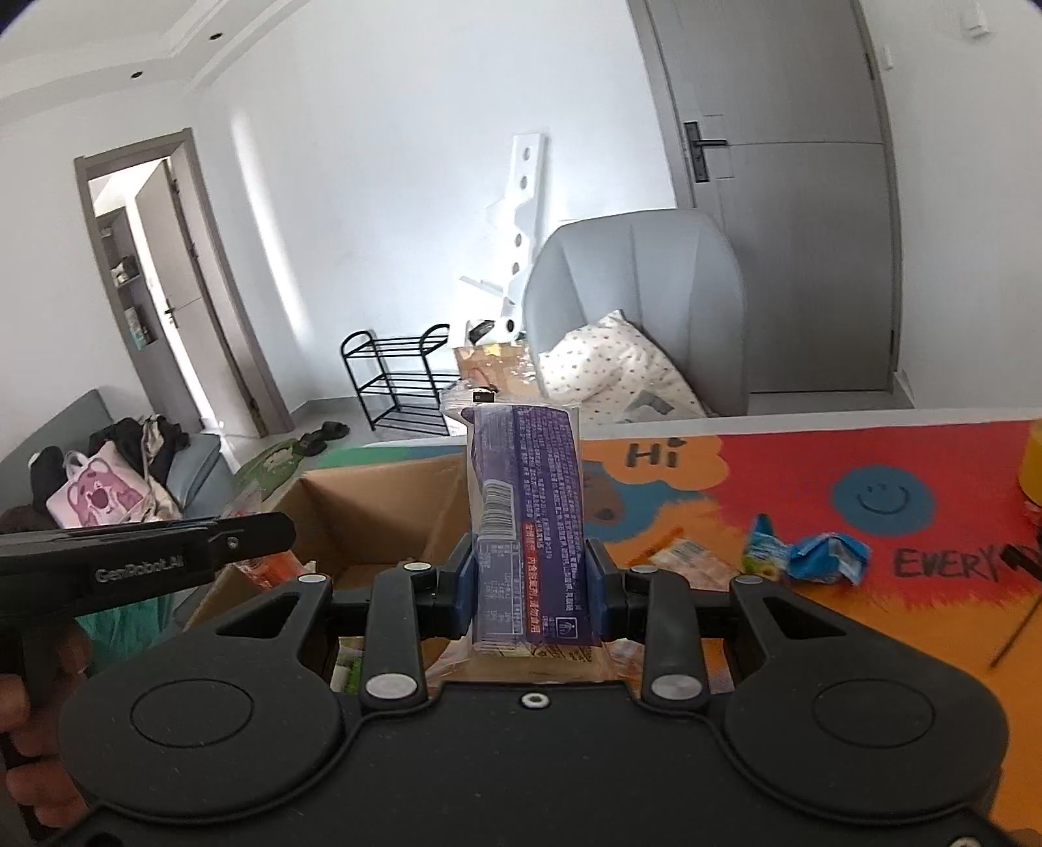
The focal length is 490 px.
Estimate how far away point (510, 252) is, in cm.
182.4
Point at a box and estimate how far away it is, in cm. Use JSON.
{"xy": [365, 509], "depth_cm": 36.7}
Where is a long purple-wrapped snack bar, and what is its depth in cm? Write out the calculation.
Location: (527, 514)
Edge pixels: (472, 528), (583, 522)
Span in the image = sqrt((583 - 472)^2 + (528 - 522)^2) = 111 px
Actual span: about 3.0 cm
Distance from the camera = focal length * actual span / span in the image = 490 * 3.0 / 111 = 13.2 cm
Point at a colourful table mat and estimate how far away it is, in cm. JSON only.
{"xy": [813, 456], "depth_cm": 38.6}
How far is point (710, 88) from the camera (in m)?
1.329
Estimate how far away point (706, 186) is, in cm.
154.0
